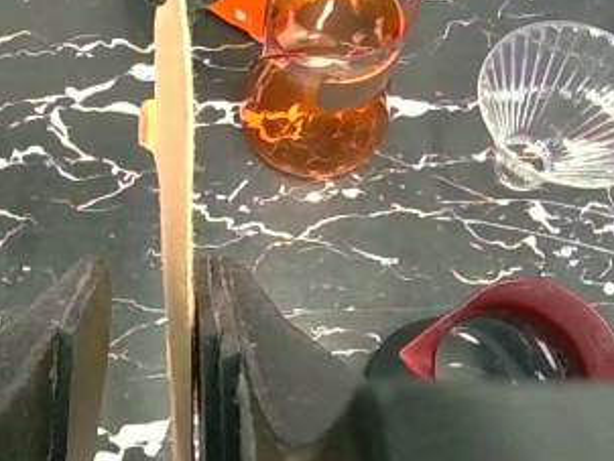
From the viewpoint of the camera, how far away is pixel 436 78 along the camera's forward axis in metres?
0.51

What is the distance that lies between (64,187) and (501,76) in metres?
0.27

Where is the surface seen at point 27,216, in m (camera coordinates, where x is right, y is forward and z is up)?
(-0.165, 0.456, 0.008)

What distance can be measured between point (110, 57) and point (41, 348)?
1.414ft

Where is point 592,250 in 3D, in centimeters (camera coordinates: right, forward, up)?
(16.2, 48.7, -1.1)

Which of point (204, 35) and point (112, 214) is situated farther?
point (204, 35)

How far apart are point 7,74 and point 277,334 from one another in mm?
439

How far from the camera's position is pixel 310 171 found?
0.48 meters

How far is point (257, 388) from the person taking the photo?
0.269 ft

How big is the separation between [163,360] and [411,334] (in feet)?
0.44

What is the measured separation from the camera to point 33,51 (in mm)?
490

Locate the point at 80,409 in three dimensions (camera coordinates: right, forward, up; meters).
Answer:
(-0.031, 0.106, -0.024)

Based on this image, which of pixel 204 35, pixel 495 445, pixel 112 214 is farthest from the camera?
pixel 204 35

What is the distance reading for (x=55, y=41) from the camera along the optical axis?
1.620ft

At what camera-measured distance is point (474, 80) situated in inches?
20.31

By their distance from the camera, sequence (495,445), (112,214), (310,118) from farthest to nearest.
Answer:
(112,214) > (310,118) > (495,445)

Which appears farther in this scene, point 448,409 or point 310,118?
point 310,118

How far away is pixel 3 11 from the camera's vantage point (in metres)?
0.50

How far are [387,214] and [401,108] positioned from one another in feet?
0.23

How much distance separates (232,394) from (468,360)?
1.253ft

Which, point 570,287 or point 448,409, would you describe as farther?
point 570,287

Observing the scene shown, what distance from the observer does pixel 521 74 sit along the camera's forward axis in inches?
19.82

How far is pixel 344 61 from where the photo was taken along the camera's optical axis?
376 mm
